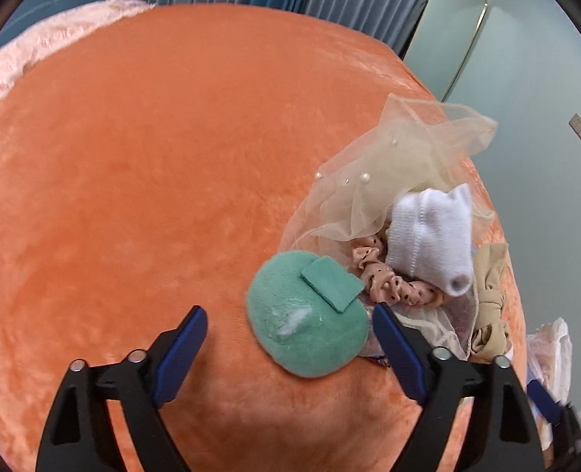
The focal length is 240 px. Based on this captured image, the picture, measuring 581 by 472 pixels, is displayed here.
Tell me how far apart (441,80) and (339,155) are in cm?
204.4

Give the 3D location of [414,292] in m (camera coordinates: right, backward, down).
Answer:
(0.066, -0.112, 0.030)

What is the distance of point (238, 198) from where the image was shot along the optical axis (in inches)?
6.88

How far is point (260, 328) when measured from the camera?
0.117m

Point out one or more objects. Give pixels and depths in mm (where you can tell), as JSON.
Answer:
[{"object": "round green puff", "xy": [307, 317], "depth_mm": 106}, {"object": "white sock", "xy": [431, 240], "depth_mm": 107}, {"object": "spotted scrunchie", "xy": [388, 283], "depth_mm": 118}, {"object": "bin", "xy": [551, 356]}, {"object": "orange bedspread", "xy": [133, 162], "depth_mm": 168}]

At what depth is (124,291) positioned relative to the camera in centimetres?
11.9

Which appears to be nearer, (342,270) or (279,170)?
(342,270)

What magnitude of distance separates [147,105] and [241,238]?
0.213 m

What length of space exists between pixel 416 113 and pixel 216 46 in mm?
450

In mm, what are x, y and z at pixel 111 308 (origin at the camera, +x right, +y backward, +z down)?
(-110, -112, 44)

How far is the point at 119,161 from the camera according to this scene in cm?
16.6

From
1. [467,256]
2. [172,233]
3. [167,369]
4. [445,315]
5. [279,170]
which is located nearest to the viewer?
[167,369]

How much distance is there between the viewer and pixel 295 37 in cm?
48.5

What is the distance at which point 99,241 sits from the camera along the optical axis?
12.9cm

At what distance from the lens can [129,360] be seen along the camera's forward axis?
63mm

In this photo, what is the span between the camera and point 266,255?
0.514 feet

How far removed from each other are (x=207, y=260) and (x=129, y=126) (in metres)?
0.181

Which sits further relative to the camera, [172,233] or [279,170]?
[279,170]
